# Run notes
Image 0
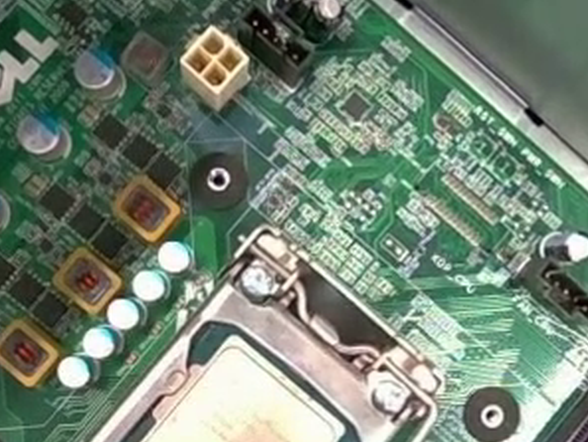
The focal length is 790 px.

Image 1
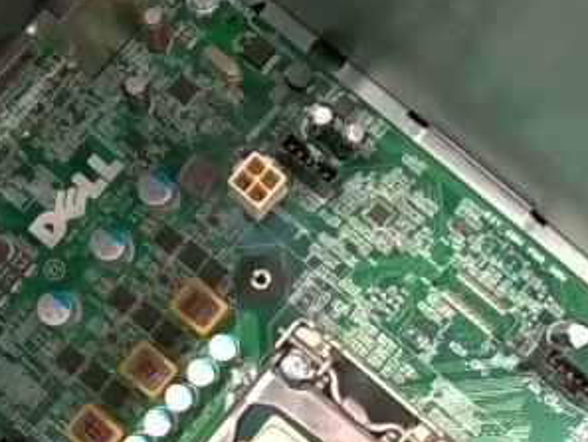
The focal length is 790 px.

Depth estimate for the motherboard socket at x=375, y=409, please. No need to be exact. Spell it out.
One hundred eighty-two millimetres

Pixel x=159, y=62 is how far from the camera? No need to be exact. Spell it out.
Two hundred one millimetres

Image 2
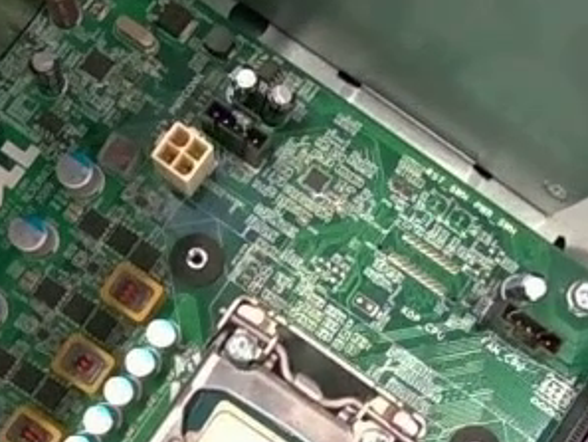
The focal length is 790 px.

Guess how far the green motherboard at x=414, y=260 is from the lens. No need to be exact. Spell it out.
One hundred eighty-two millimetres

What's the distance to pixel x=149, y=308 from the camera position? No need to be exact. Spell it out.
One hundred sixty-seven millimetres

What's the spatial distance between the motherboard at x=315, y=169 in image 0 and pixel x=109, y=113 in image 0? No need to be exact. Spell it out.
Forty-four millimetres

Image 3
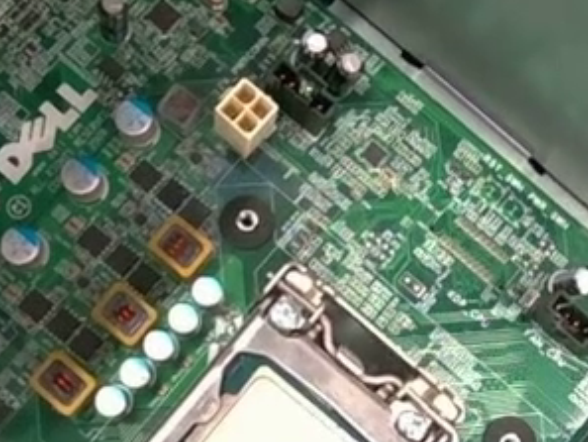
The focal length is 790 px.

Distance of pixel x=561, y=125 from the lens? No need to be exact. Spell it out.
One hundred seventy-eight millimetres

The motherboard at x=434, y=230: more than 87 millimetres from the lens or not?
Yes

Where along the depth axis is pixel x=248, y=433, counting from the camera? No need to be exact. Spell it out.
One hundred sixty millimetres

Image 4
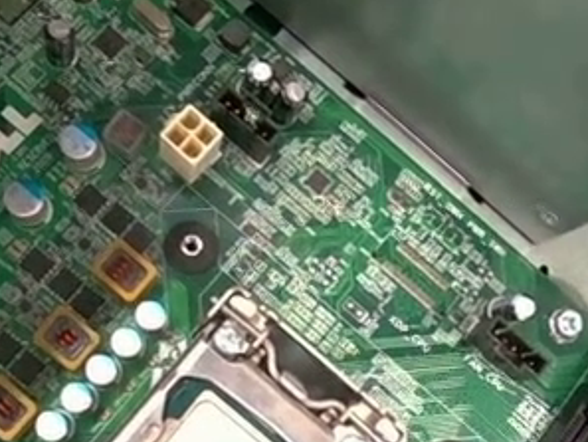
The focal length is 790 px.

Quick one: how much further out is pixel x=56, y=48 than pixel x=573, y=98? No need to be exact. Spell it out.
Twenty-four millimetres

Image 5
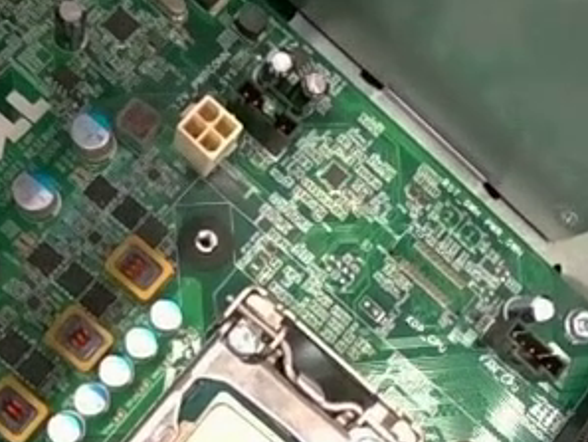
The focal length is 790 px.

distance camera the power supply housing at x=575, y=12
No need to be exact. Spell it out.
One hundred thirty-eight millimetres

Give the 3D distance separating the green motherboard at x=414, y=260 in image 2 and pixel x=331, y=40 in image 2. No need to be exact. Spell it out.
Fifty-five millimetres

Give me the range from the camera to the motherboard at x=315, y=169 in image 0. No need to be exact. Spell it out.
One hundred sixty-nine millimetres

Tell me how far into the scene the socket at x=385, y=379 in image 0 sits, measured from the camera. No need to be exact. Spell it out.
One hundred sixty-two millimetres

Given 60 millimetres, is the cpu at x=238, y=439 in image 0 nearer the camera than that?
No

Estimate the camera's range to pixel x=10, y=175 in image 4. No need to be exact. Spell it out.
One hundred seventy-four millimetres

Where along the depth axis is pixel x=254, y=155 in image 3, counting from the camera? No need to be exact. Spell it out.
One hundred eighty millimetres

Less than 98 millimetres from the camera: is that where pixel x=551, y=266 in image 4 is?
No

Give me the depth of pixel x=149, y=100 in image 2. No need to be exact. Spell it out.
One hundred eighty-five millimetres

